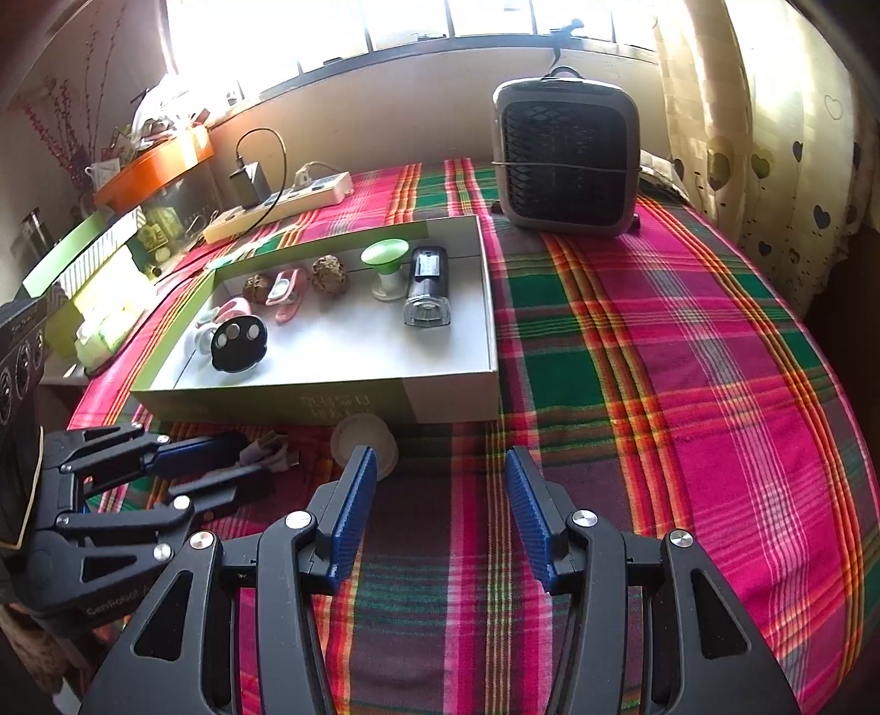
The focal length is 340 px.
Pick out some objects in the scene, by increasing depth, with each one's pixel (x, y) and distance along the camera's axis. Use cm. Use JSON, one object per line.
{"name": "white round lid", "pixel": [355, 430], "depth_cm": 14.1}
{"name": "gray portable heater", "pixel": [567, 153], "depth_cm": 19.7}
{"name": "black round object", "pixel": [240, 343], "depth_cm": 19.8}
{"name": "shallow cardboard box", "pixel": [354, 352], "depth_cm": 19.8}
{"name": "white power strip", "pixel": [330, 191], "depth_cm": 38.3}
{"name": "black power adapter", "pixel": [251, 188], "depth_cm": 39.2}
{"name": "white cable connector", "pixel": [303, 179], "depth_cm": 40.8}

